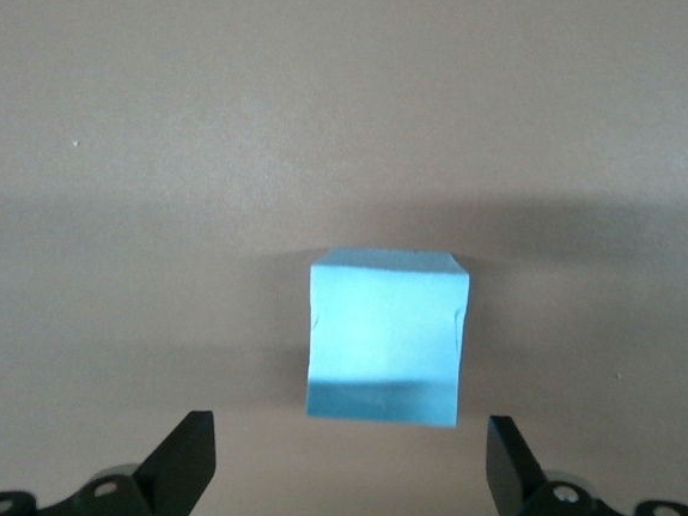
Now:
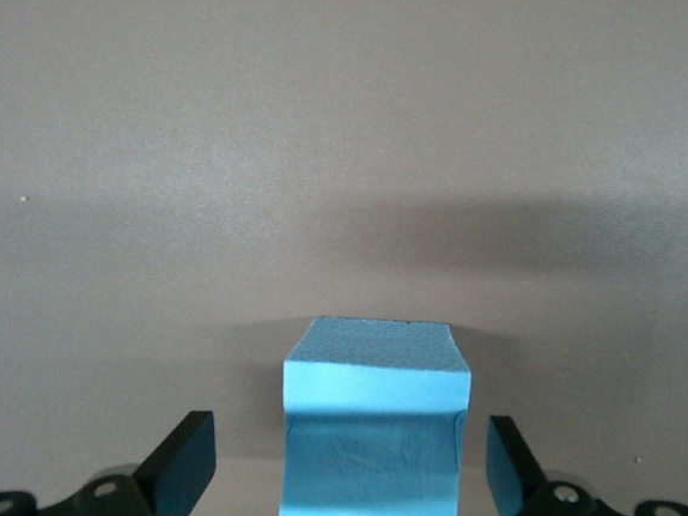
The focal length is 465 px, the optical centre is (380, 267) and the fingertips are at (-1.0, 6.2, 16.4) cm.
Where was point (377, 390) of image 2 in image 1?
[390, 291]
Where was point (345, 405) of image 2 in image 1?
[362, 303]
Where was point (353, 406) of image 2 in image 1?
[369, 304]
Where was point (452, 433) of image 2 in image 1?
[453, 328]
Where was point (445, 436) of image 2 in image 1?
[447, 330]
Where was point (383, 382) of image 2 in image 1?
[395, 284]
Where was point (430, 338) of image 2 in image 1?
[434, 259]
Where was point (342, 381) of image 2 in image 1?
[360, 283]
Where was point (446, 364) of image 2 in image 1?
[449, 271]
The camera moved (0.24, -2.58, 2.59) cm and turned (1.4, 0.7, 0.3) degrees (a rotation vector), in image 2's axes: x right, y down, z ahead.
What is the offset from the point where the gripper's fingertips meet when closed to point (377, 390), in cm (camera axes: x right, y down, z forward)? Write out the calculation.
In image 1: (390, 291)
Lens distortion: small
Without the rotation = (390, 291) rotated by (-1.4, -0.7, -0.3) degrees = (384, 302)
Parallax in y = 302 - 390 = -88 px
Pixels from centre = 302 - 267 = 35 px
Depth = (focal length · move down - pixels from centre · move ahead) / parallax = (465 · (-2.58) - 35 · 2.59) / (-88) = (-1199.7 - 90.65) / (-88) = -1290.35 / (-88) = 14.7 cm
Right of the camera = (x - centre x) · depth / focal length = (377 - 380) · 14.7 / 465 = -0.1 cm
Down from the camera = (y - centre y) · depth / focal length = (390 - 267) · 14.7 / 465 = 3.9 cm
Offset = (right, down, depth) - fingertips = (-0.1, 3.9, 14.7) - (-1.0, 6.2, 16.4) = (0.9, -2.3, -1.7) cm
Would the fingertips close on that exact spot? no
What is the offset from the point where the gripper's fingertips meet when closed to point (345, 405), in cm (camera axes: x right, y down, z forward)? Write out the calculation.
In image 1: (362, 303)
Lens distortion: small
Without the rotation = (362, 303) rotated by (-1.4, -0.7, -0.3) degrees = (356, 315)
Parallax in y = 315 - 405 = -90 px
Pixels from centre = 315 - 267 = 48 px
Depth = (focal length · move down - pixels from centre · move ahead) / parallax = (465 · (-2.58) - 48 · 2.59) / (-90) = (-1199.7 - 124.32) / (-90) = -1324.02 / (-90) = 14.7 cm
Right of the camera = (x - centre x) · depth / focal length = (345 - 380) · 14.7 / 465 = -1.1 cm
Down from the camera = (y - centre y) · depth / focal length = (405 - 267) · 14.7 / 465 = 4.4 cm
Offset = (right, down, depth) - fingertips = (-1.1, 4.4, 14.7) - (-1.0, 6.2, 16.4) = (-0.1, -1.8, -1.7) cm
Would the fingertips close on that exact spot? no
